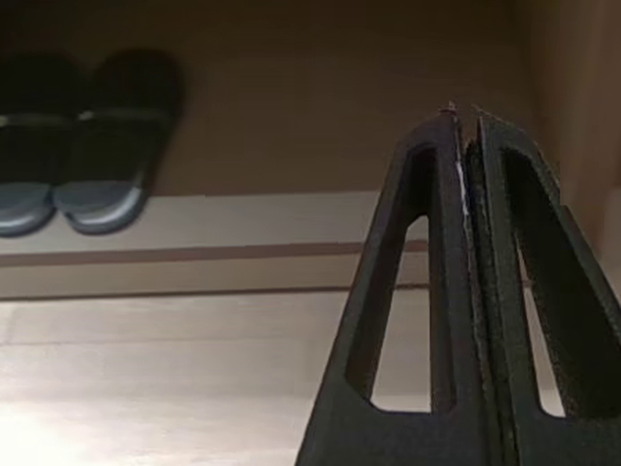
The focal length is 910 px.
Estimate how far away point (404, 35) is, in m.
1.140
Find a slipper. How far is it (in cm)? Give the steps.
Position in the image: (126, 125)
Edges: (75, 128), (161, 154)
Span in pixels = √((161 - 75)² + (154 - 128)²) = 90 px
Physical span ≈ 10.0 cm
Distance from the camera = focal length × physical span / span in pixels = 910 × 10.0 / 90 = 101.1 cm
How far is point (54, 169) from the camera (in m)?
0.945
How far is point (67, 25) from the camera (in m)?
1.168
